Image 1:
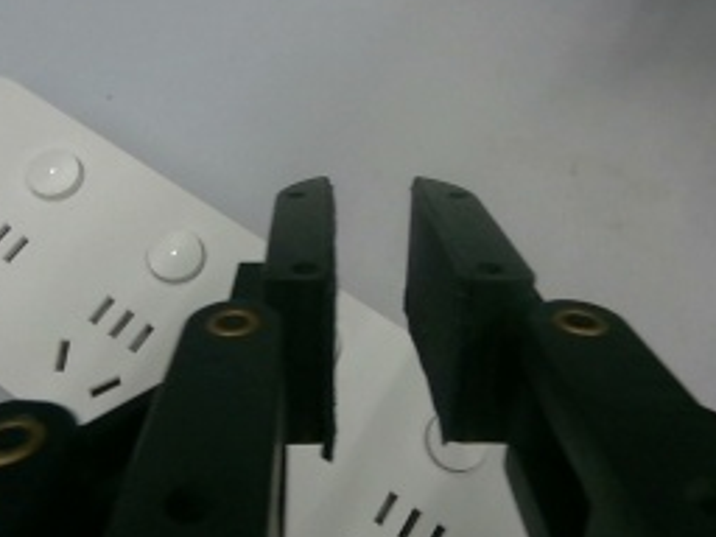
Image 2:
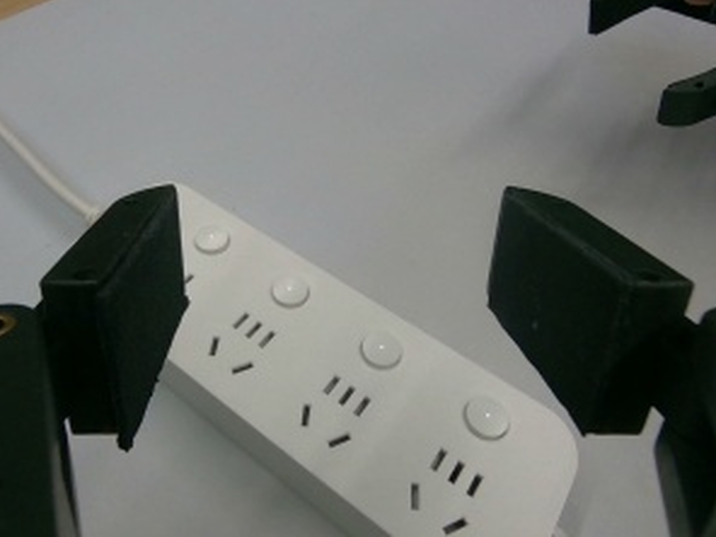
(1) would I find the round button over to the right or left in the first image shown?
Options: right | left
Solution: left
